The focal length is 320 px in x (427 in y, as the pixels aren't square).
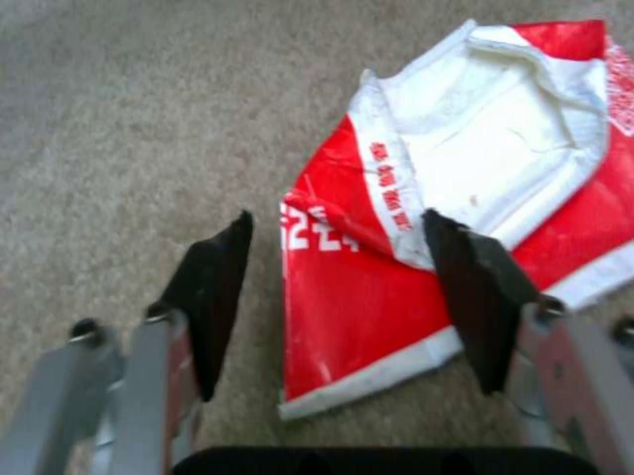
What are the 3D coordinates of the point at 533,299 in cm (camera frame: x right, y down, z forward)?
(5.4, 1.1, 8.1)

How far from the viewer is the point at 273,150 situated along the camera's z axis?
0.173m

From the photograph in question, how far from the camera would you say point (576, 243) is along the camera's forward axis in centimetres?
12.7

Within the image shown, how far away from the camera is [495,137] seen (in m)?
0.141

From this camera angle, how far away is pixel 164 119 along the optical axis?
0.606 ft

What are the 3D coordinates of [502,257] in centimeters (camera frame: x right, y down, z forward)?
(5.3, 0.4, 9.3)

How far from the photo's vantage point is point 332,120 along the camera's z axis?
0.175 m

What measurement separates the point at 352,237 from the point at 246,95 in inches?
3.88

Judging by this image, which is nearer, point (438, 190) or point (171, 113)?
point (438, 190)

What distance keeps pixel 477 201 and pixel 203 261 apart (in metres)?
0.106

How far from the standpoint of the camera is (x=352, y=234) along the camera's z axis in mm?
131

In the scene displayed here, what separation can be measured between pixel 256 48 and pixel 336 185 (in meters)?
0.102

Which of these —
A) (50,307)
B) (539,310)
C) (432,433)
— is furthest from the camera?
(50,307)

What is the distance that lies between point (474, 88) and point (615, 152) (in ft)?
0.197

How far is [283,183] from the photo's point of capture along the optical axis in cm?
16.7

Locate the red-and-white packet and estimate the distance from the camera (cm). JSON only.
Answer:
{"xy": [463, 198], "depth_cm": 13.3}

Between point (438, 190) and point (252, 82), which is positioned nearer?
point (438, 190)

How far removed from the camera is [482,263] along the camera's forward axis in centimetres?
9.1
